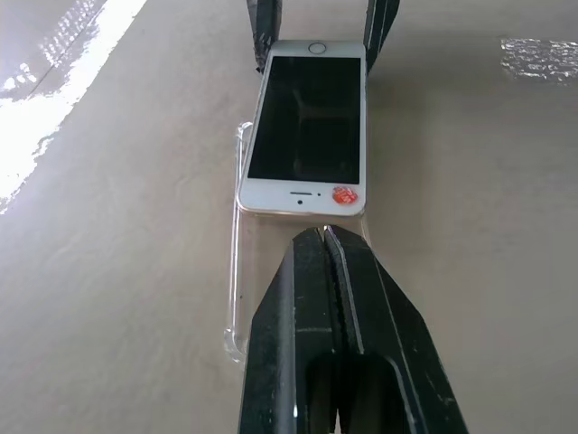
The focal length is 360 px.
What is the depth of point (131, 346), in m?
0.135
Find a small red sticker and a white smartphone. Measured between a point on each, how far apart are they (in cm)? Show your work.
Small red sticker: at (344, 194), depth ~ 15.0 cm
White smartphone: at (303, 167), depth ~ 15.8 cm
Offset across the image ~ 2.1 cm
Depth offset = 15.8 - 15.0 = 0.8 cm
Straight-line distance = sqrt(offset across the image**2 + depth offset**2) = sqrt(2.1**2 + 0.8**2) = 2.2 cm
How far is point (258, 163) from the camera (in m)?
0.161
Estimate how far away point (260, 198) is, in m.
0.151
